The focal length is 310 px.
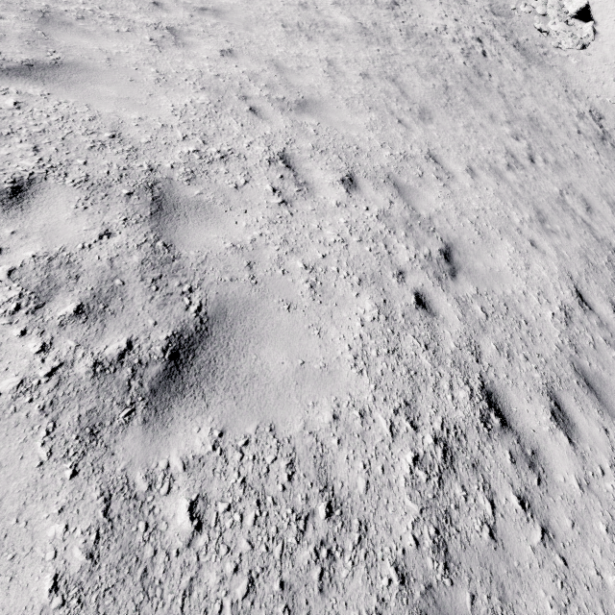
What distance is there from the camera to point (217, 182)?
12.1ft

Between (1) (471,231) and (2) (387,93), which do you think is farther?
(2) (387,93)

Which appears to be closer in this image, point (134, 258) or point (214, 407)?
point (214, 407)

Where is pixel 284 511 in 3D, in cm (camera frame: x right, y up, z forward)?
(-14, -127, 192)

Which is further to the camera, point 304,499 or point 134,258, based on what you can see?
point 134,258

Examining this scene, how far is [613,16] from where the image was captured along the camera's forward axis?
2794cm

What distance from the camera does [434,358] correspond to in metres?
3.29

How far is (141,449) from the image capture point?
1809mm

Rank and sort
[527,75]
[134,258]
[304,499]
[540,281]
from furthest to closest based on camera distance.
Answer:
[527,75], [540,281], [134,258], [304,499]

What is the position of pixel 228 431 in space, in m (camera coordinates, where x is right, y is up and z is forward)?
(-0.53, -0.83, 2.06)

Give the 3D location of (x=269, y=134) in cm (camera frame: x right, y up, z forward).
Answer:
(-60, 276, 489)

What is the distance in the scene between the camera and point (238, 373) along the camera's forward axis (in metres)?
2.34

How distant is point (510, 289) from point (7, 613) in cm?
604

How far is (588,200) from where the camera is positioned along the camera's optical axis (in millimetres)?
9742

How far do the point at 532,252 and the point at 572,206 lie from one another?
474 cm

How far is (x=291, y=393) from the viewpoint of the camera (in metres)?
2.42

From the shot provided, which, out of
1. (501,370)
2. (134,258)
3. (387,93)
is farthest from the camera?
(387,93)

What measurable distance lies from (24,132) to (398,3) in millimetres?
18928

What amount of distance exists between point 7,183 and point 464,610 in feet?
15.1

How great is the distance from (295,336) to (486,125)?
11120 mm

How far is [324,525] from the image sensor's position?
1964mm

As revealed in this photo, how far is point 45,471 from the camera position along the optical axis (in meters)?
1.58

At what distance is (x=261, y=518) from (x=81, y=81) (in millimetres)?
5229
